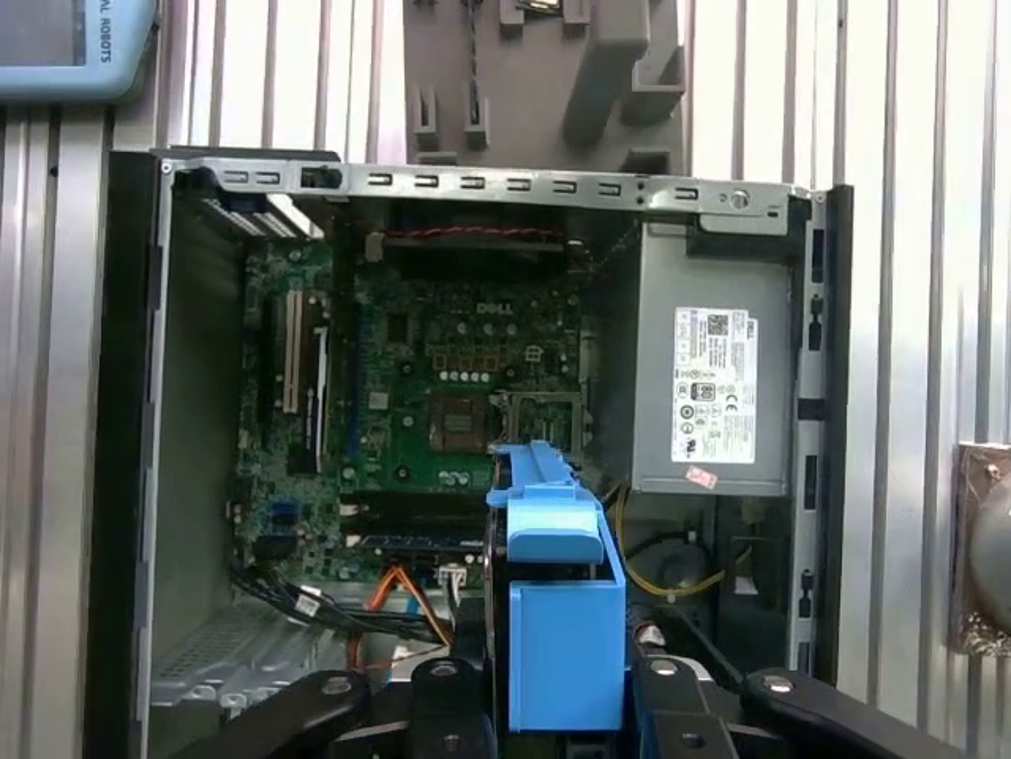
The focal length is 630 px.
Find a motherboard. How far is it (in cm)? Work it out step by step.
Location: (387, 378)
Opposite edges: (241, 406), (584, 427)
Size in pixels = sqrt((584 - 241)^2 + (427 - 406)^2) = 344 px
Actual size: about 24.3 cm
Distance from the camera = focal length * actual size / size in pixels = 630 * 24.3 / 344 = 44.5 cm
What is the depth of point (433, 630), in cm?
40.2
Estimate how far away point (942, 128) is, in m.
0.485
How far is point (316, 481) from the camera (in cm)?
44.8
